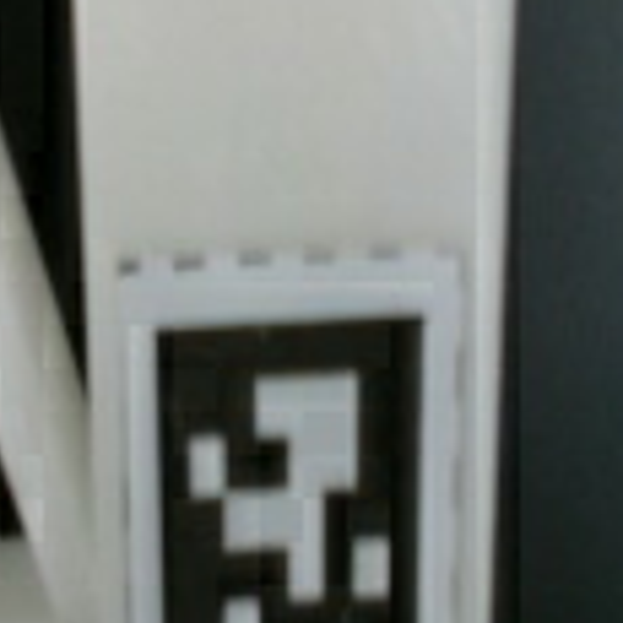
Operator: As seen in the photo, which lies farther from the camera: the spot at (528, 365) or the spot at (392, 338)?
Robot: The spot at (528, 365).
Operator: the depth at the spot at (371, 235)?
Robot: 0.062 m.
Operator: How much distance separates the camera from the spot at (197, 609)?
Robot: 0.064 m.
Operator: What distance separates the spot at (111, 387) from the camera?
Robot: 0.061 m.
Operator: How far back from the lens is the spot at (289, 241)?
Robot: 0.061 m.
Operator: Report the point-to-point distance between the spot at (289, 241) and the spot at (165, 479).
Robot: 0.014 m.
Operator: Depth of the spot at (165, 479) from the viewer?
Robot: 0.063 m.
